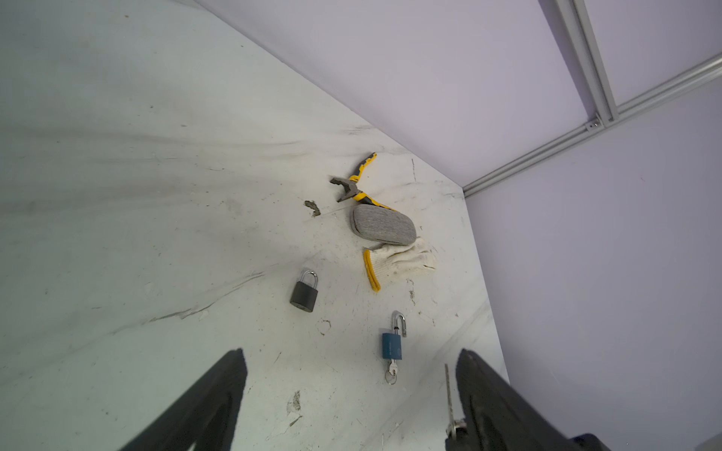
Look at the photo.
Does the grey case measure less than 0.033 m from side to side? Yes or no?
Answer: no
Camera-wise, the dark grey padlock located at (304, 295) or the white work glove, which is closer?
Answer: the dark grey padlock
